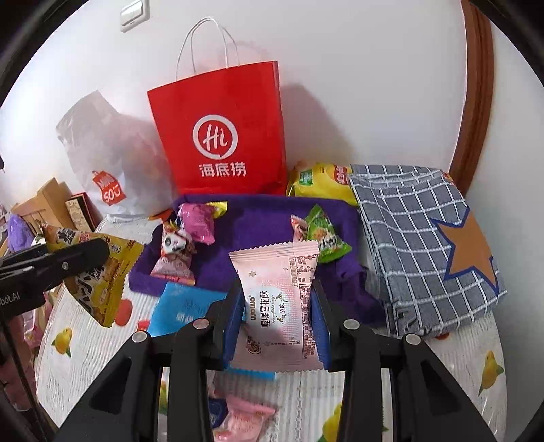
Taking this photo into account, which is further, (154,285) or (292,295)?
(154,285)

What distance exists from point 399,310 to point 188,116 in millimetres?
421

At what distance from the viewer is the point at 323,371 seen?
20.1 centimetres

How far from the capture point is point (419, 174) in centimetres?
35.6

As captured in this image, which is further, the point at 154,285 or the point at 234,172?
the point at 234,172

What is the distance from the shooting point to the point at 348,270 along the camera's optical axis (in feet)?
0.853

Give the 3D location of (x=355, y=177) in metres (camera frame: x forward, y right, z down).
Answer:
(0.359, 0.147, -0.098)

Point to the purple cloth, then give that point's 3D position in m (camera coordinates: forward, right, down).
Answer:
[258, 221], at (0.383, -0.032, -0.018)

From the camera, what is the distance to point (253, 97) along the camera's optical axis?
10.35 inches

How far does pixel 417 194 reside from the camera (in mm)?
346

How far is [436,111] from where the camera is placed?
0.324 meters

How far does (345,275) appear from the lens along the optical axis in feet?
0.844

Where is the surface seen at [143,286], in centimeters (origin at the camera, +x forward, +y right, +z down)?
(27.4, -20.9, 8.6)

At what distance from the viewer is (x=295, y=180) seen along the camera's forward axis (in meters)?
0.396

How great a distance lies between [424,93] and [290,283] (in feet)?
1.667

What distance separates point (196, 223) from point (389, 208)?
0.339 meters

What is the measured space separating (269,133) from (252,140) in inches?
1.25

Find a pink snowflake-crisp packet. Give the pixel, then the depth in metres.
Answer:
(278, 299), 0.104 metres

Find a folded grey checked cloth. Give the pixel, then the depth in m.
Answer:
[424, 245], 0.285 m

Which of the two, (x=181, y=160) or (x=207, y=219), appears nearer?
(x=207, y=219)
